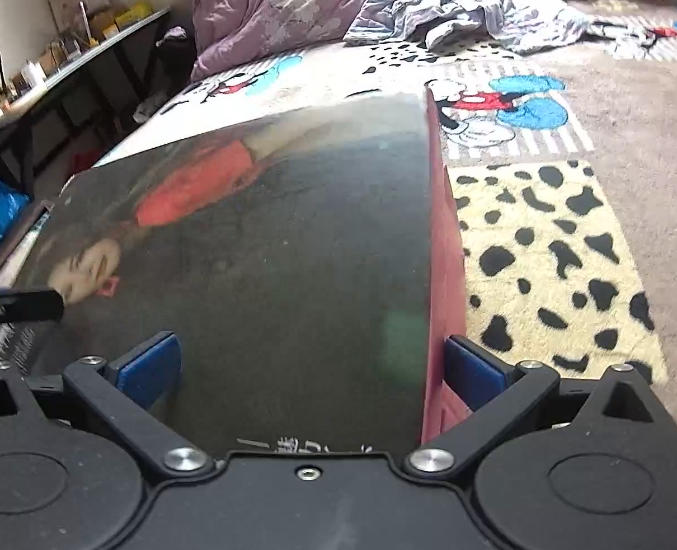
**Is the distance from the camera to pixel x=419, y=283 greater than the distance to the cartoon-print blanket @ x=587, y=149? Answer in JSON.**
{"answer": false}

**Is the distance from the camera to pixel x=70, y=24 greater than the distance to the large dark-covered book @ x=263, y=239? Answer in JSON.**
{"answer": true}

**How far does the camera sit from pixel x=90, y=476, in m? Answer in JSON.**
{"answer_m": 0.048}

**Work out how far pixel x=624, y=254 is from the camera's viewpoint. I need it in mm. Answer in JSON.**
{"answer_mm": 289}

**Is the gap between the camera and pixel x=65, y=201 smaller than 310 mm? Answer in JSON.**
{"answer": true}

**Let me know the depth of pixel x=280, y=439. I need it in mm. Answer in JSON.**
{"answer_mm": 116}

